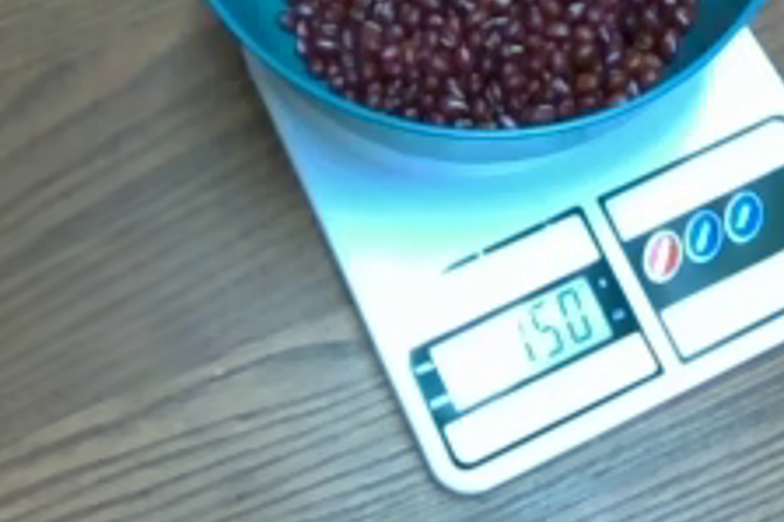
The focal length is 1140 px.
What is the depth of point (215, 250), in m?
0.37
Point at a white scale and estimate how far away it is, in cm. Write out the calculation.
Location: (579, 278)
Edges: (346, 285), (780, 80)
Span in the image = √((780 - 346)² + (285 - 80)²) = 480 px
Real span ≈ 15.2 cm
Depth = focal length · real span / span in the image = 1140 · 15.2 / 480 = 36.1 cm
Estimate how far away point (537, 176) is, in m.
0.35
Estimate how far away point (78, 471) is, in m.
0.34
